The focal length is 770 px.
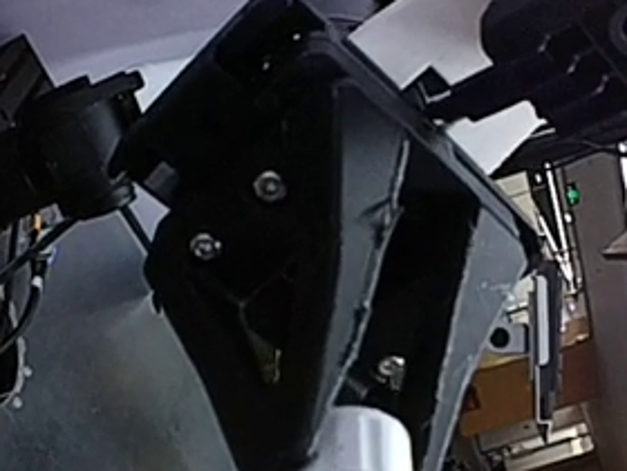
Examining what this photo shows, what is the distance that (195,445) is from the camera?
2.509 ft

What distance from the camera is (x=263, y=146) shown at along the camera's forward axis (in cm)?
16.4

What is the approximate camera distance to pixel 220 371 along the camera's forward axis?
0.457ft

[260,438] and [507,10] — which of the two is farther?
[507,10]

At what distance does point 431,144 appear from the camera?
0.171 meters

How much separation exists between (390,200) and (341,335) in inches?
1.32

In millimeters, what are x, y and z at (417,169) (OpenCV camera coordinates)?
(23, -15, 171)

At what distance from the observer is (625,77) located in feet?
0.488

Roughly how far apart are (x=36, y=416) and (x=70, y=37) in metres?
0.357

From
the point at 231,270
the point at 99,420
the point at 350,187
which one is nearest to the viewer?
the point at 350,187

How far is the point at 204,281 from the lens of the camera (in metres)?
0.164

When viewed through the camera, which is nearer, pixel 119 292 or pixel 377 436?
pixel 377 436

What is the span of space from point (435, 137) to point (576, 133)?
34 mm

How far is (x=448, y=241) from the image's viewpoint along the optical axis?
172 millimetres

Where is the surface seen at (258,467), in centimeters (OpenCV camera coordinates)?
(-0.9, 3.7, 11.9)

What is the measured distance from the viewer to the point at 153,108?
18.4 cm

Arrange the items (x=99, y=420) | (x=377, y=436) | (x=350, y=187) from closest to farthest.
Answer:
(x=377, y=436), (x=350, y=187), (x=99, y=420)

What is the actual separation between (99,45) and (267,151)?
1.916 ft

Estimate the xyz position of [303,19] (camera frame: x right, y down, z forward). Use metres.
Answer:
(-0.002, -0.049, 0.169)

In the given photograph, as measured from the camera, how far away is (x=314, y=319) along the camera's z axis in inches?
5.04

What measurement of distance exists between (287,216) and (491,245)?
47 millimetres

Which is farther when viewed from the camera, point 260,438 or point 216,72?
point 216,72

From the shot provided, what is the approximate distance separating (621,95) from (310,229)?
0.239 ft
